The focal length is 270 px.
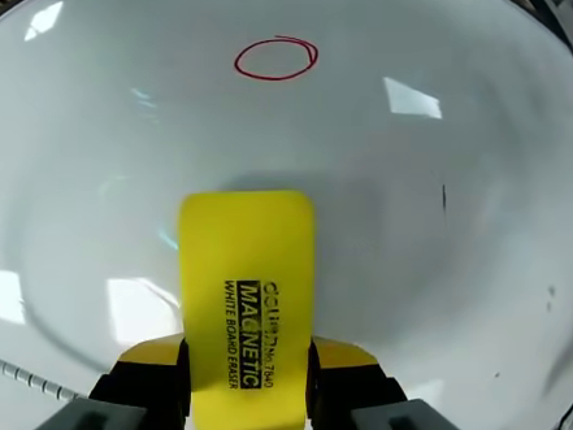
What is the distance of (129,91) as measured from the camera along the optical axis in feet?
0.394

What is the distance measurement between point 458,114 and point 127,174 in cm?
18.9

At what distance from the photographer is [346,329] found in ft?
0.401

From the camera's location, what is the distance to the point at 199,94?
123 mm

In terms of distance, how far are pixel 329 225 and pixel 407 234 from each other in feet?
0.136

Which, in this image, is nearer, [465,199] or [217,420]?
[217,420]

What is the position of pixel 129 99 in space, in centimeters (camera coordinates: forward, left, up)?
(12.0, 8.2, 6.3)

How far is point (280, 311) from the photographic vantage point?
0.087 meters

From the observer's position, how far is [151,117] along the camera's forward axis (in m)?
0.120

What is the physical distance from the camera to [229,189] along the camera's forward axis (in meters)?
0.122

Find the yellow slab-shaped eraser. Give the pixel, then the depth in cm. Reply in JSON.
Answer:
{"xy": [247, 291], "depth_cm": 8.6}

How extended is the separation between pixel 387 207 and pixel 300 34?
0.343 feet

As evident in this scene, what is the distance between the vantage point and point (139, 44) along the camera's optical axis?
122mm

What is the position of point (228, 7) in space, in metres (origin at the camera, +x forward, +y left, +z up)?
(0.128, 0.030, 0.126)

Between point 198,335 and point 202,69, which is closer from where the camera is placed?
point 198,335

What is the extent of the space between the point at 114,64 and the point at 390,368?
0.761 ft

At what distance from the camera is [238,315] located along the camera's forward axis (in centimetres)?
8.5
